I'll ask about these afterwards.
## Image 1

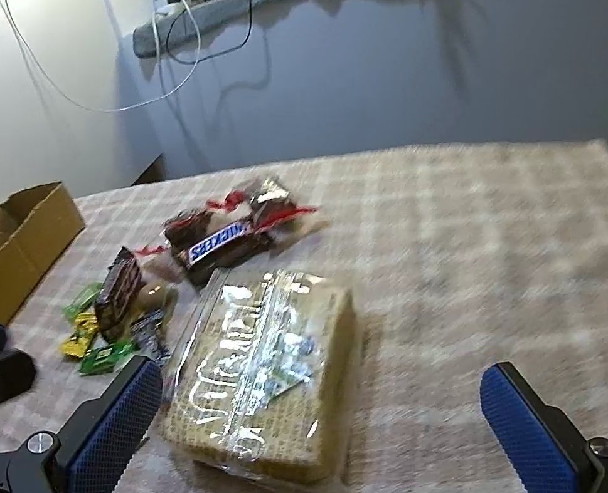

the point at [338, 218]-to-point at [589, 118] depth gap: 0.304 m
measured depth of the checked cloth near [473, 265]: 0.242 m
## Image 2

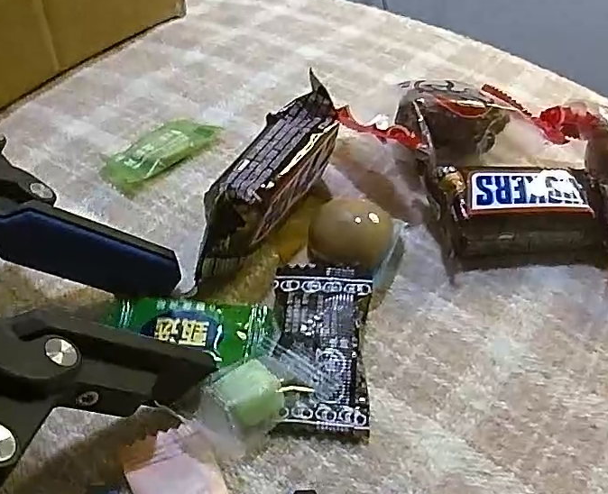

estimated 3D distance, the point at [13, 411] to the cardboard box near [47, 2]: 0.234 m
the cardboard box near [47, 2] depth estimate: 0.242 m
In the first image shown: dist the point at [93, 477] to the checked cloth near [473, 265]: 0.242 m
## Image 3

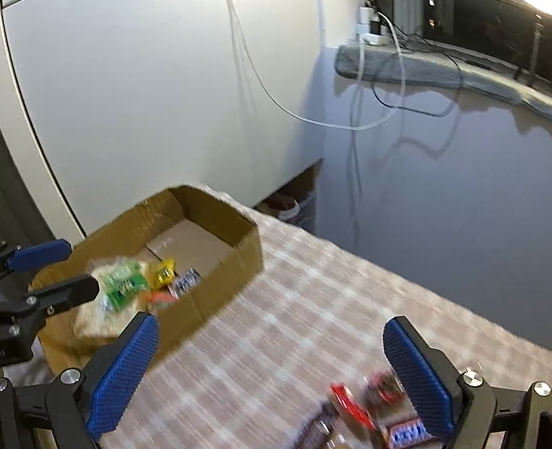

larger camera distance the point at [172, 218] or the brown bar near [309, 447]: the point at [172, 218]
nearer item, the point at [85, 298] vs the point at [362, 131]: the point at [85, 298]
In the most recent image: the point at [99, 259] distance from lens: 0.330 m
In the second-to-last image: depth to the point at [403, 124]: 0.203 m
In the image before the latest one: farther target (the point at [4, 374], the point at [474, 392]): the point at [474, 392]
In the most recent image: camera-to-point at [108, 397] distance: 0.062 m
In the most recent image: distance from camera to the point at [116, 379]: 0.069 m
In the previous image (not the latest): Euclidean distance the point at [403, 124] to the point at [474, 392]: 0.101 m
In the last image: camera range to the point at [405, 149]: 0.626 m
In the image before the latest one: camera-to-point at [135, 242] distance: 0.152 m
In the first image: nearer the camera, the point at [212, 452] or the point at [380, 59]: the point at [212, 452]
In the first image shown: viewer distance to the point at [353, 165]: 0.382 m
